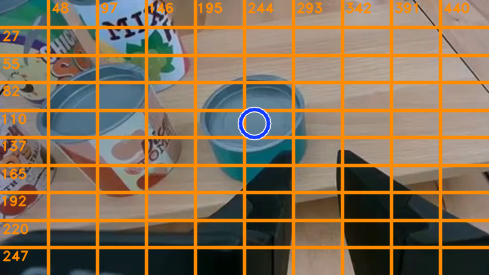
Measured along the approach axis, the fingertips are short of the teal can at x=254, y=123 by 93 mm.
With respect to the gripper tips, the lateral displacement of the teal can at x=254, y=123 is 28 mm left.
